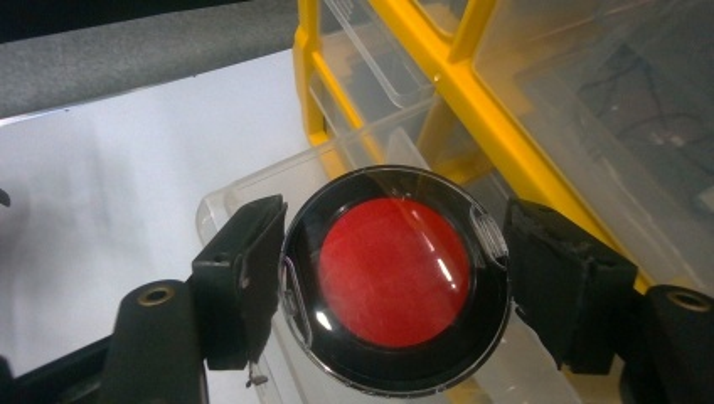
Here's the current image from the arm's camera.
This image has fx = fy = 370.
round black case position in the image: column 396, row 292
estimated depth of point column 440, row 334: 75 mm
